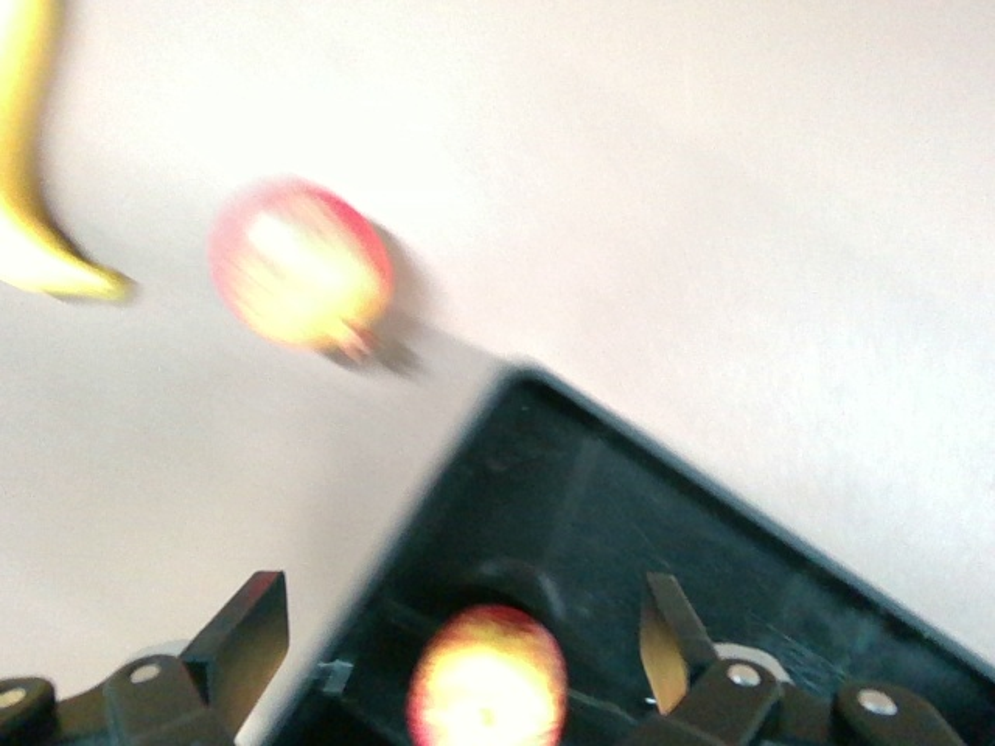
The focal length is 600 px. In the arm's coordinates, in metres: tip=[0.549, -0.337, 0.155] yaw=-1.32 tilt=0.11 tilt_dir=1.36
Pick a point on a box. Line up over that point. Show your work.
Box: at (700, 530)
Spot straight below the gripper: (513, 483)
Error right in the picture ≈ 0.098 m
Error up in the picture ≈ -0.025 m
Picture right, in the arm's axes = (cos(yaw), sin(yaw)) = (cos(-1.32), sin(-1.32)) = (0.248, -0.969)
Picture up, in the arm's axes = (-sin(yaw), cos(yaw)) = (0.969, 0.248)
Move = error right · picture right + error up · picture up = 0.098 · (0.248, -0.969) + (-0.025) · (0.969, 0.248) = (0.000, -0.101) m
Goal = tip + move = (0.549, -0.337) + (0.000, -0.101) = (0.549, -0.438) m
Distance to move = √(0.000² + (-0.101)²) = 0.101 m
Lined up already (within 0.02 m)? 0.101 ≥ 0.02, so no
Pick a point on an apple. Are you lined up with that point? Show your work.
Apple: at (488, 679)
Spot straight below the gripper: (513, 483)
Error right in the picture ≈ -0.007 m
Error up in the picture ≈ -0.075 m
Picture right, in the arm's axes = (cos(yaw), sin(yaw)) = (cos(-1.32), sin(-1.32)) = (0.248, -0.969)
Picture up, in the arm's axes = (-sin(yaw), cos(yaw)) = (0.969, 0.248)
Move = error right · picture right + error up · picture up = -0.007 · (0.248, -0.969) + (-0.075) · (0.969, 0.248) = (-0.074, -0.012) m
Goal = tip + move = (0.549, -0.337) + (-0.074, -0.012) = (0.475, -0.349) m
Distance to move = √((-0.074)² + (-0.012)²) = 0.075 m
Lined up (within 0.02 m)? 0.075 ≥ 0.02, so no
